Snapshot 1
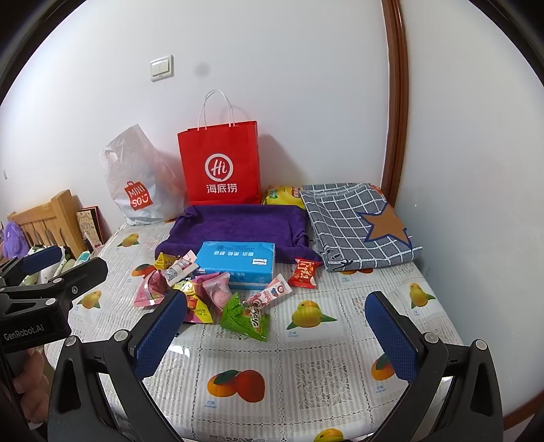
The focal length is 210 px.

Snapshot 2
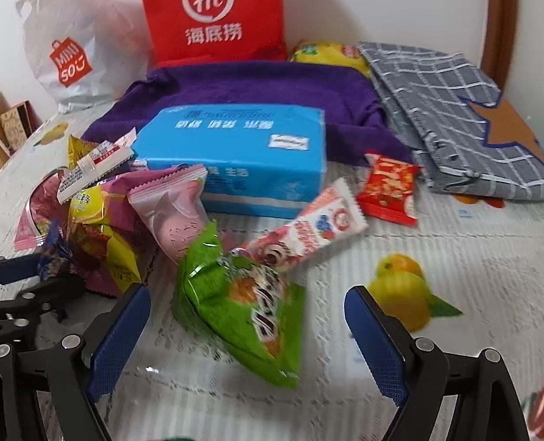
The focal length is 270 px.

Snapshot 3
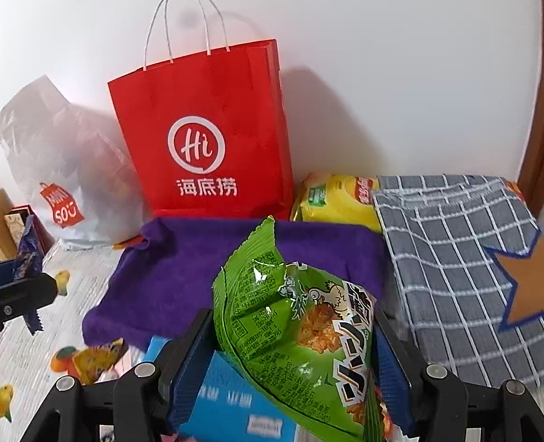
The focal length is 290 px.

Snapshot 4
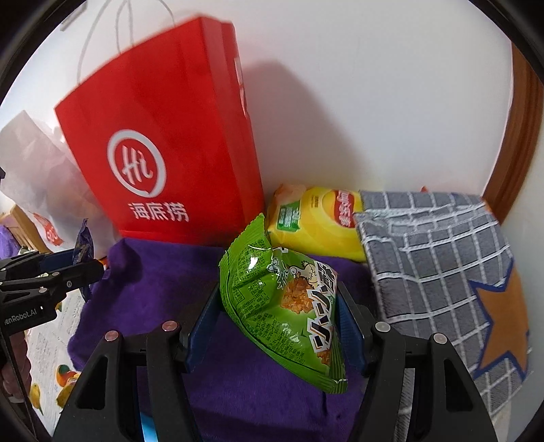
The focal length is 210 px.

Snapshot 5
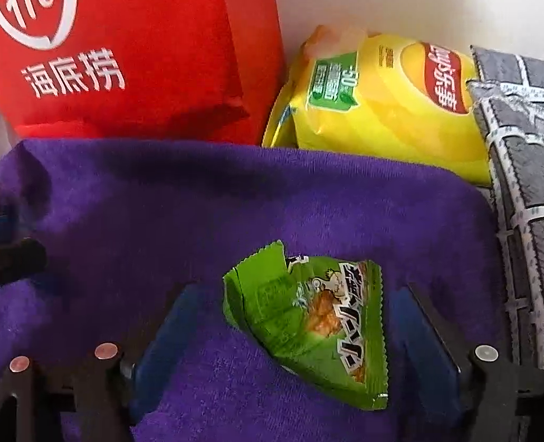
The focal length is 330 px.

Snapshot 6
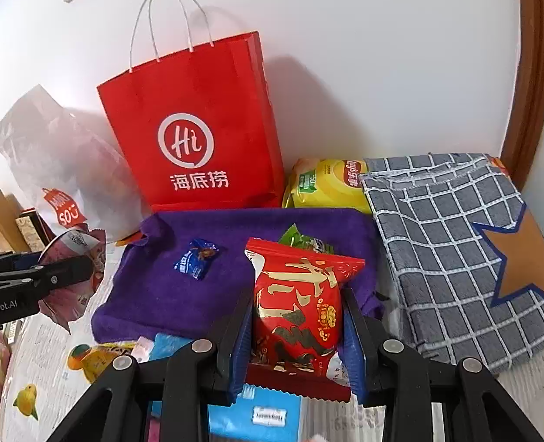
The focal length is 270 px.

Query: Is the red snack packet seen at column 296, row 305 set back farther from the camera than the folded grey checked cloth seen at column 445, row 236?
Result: No
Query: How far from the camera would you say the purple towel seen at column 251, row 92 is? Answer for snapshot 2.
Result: It's 36.3 cm away.
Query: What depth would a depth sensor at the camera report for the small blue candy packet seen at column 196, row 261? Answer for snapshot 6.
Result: Maybe 36.1 cm.
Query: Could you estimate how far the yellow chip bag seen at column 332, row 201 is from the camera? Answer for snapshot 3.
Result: That's 41.5 cm.
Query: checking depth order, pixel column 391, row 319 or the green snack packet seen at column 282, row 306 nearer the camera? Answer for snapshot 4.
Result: The closer one is the green snack packet seen at column 282, row 306.
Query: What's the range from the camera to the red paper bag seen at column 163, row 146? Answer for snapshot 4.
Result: 15.7 cm, roughly.
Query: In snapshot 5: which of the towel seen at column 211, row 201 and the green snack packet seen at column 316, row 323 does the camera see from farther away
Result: I think the towel.
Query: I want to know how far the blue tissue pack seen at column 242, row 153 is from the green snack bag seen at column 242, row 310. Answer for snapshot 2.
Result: It's about 10.2 cm.
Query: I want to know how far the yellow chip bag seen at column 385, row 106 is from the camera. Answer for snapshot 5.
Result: Roughly 16.8 cm from the viewpoint.
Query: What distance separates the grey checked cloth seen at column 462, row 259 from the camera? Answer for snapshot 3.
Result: 31.3 cm or so.
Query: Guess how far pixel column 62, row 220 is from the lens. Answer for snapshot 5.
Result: It's 20.8 cm away.
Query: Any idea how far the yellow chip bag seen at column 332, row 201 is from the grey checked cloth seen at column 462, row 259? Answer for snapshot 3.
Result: It's about 20.5 cm.
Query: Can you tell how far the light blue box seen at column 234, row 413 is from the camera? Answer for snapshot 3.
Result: 18.4 cm from the camera.
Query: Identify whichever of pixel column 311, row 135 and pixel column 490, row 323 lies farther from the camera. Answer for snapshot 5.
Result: Looks like pixel column 311, row 135.
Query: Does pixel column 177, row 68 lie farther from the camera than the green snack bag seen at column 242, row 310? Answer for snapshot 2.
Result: Yes
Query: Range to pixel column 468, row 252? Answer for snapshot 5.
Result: The depth is 12.9 cm.
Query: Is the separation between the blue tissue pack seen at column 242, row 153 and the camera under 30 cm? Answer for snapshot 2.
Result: Yes
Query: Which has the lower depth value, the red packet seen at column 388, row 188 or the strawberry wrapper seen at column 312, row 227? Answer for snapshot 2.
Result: Closer: the strawberry wrapper
